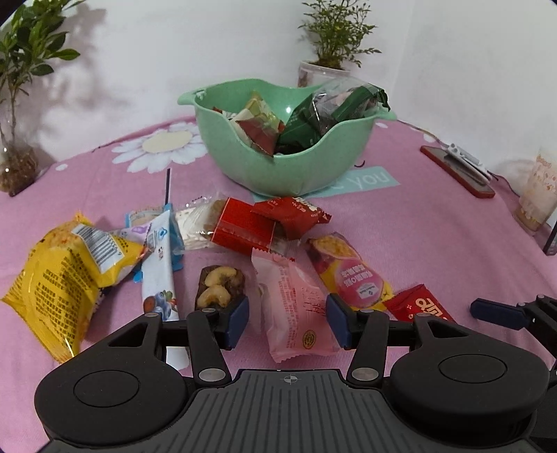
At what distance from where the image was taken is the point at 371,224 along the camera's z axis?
25.6cm

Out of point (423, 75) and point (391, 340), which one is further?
point (423, 75)

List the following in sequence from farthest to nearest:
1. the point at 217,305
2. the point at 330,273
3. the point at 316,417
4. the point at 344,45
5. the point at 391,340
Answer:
the point at 344,45 > the point at 330,273 > the point at 217,305 > the point at 391,340 > the point at 316,417

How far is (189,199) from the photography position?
25.3 centimetres

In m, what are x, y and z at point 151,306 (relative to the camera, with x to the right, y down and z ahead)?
(-0.092, 0.047, 0.154)

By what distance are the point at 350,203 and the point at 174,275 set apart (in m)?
0.192

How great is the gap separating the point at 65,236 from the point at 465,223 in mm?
410

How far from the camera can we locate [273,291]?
0.143 m

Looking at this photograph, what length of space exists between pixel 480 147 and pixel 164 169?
60.0cm

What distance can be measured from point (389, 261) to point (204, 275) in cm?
15.5

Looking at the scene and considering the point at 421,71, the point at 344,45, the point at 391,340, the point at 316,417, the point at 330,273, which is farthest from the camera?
the point at 421,71

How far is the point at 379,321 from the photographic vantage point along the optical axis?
9.2 cm

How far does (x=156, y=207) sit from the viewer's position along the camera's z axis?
0.773 ft

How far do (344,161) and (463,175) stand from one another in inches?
11.78

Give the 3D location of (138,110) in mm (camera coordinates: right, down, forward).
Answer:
(-259, -217, 358)

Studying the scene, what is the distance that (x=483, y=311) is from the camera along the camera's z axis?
166 millimetres

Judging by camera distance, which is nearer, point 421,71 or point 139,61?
point 139,61

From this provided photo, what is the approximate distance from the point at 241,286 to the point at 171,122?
14.77 inches

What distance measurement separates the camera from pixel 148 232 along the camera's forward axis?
0.635 feet

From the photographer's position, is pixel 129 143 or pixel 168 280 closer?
pixel 168 280

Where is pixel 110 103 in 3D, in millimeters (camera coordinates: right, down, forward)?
(-299, -223, 319)

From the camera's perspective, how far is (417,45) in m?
0.457

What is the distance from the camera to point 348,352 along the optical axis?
15.5 cm
